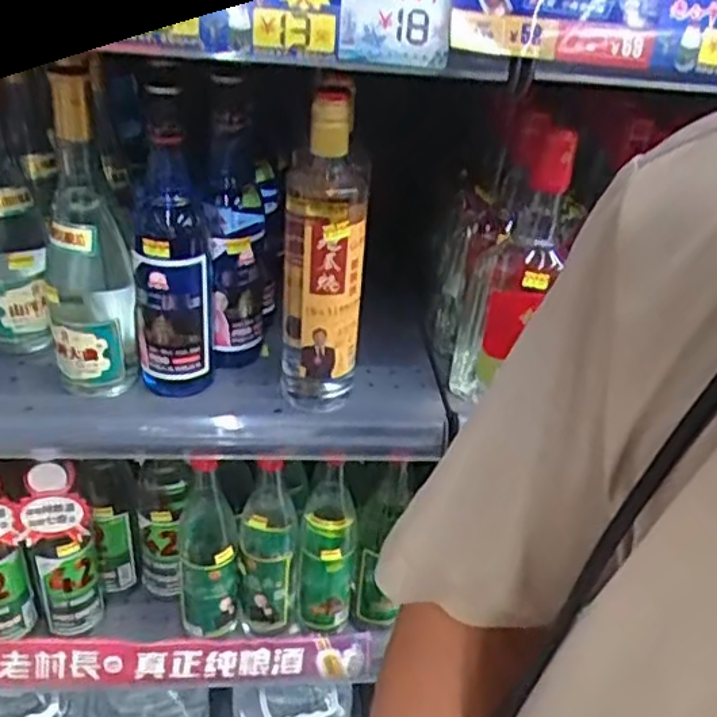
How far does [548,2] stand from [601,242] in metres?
0.32

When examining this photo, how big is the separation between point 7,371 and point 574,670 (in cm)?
60.1

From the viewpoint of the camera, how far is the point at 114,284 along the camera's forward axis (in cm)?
65.6

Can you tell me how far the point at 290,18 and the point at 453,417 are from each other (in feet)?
1.20

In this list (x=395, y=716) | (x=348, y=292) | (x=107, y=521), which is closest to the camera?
(x=395, y=716)

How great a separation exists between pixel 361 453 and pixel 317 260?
197 mm

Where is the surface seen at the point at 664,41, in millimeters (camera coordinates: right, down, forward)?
(207, -214, 511)

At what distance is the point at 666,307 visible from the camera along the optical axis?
222mm

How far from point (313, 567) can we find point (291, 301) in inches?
12.85

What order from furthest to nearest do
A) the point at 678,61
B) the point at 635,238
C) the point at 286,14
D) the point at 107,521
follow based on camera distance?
the point at 107,521, the point at 678,61, the point at 286,14, the point at 635,238

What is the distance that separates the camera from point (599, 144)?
67.9 cm

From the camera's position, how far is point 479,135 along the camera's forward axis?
2.641 ft

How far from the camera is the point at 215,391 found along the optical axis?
689 mm

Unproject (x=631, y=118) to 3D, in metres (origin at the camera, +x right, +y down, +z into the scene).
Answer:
(0.241, -0.213, 0.670)

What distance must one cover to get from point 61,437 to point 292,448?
200 mm

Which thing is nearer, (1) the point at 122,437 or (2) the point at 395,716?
(2) the point at 395,716

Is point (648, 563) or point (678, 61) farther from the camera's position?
point (678, 61)

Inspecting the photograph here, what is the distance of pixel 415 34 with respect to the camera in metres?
0.49

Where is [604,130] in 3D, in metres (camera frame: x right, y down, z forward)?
(0.220, -0.204, 0.677)

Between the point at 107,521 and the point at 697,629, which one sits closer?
the point at 697,629

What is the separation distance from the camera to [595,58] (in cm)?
50.8

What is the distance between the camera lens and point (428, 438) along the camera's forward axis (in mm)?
692

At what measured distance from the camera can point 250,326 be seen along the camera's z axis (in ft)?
2.34
